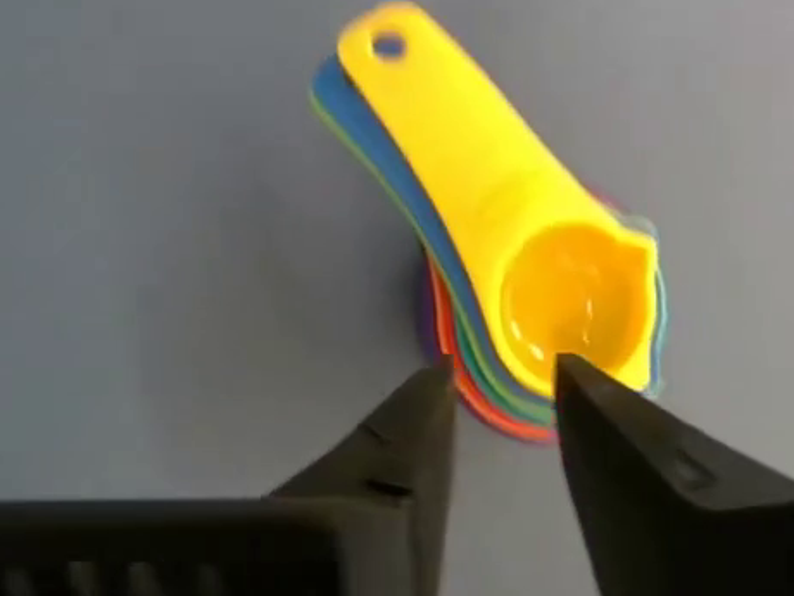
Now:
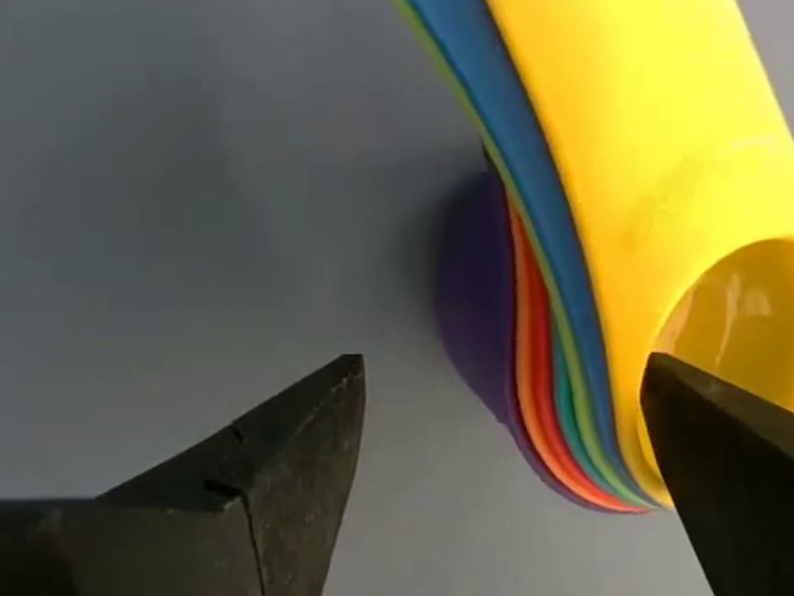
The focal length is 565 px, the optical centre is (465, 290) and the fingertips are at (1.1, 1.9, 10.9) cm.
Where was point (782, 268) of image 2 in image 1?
[595, 248]
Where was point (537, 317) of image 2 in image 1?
[441, 294]
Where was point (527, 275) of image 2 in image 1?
[433, 273]
